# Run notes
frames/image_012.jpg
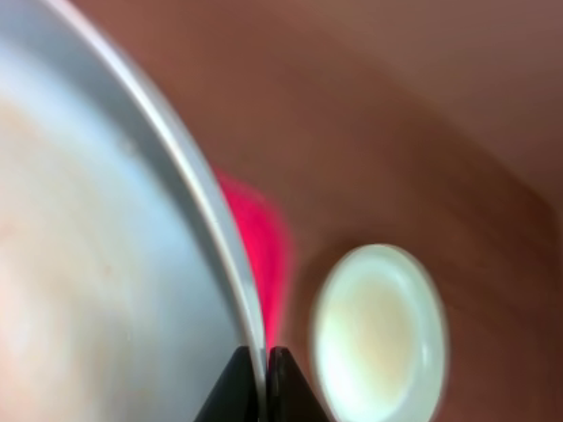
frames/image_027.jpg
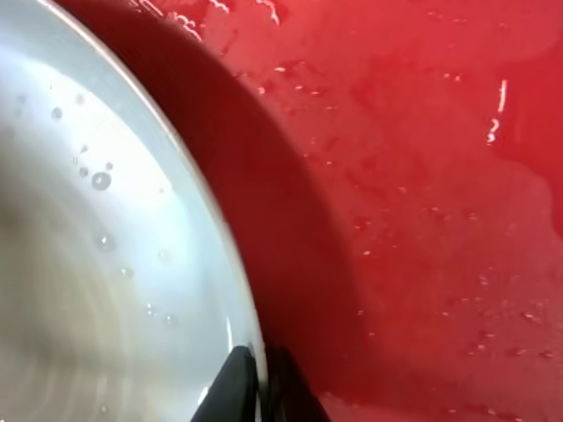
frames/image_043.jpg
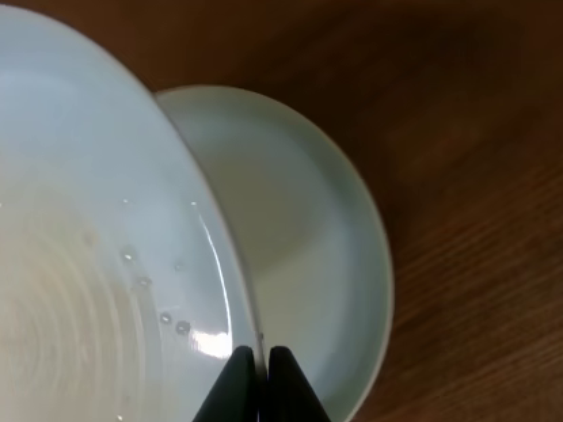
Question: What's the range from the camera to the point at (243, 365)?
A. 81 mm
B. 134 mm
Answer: A.

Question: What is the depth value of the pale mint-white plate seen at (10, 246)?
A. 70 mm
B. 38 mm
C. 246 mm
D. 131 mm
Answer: D.

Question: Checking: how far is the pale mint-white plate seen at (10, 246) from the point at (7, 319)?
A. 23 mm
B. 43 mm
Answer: A.

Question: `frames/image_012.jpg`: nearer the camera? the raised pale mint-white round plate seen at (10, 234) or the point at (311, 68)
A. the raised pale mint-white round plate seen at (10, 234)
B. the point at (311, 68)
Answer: A.

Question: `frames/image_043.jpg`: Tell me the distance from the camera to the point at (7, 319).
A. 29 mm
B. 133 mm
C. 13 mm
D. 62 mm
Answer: B.

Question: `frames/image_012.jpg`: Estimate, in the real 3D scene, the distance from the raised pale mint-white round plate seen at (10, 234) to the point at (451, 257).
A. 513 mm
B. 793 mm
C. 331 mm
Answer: A.

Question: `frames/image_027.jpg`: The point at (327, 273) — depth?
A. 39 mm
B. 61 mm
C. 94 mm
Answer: C.

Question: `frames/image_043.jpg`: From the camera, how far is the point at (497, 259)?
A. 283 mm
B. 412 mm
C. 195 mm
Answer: C.

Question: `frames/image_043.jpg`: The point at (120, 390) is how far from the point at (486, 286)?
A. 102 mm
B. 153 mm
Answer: B.

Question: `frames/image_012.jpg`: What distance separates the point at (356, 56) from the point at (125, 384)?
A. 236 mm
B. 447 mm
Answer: B.

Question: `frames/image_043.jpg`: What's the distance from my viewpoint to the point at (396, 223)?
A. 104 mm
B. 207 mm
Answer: B.

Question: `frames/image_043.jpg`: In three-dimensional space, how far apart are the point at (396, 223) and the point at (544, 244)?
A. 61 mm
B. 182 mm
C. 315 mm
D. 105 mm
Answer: A.

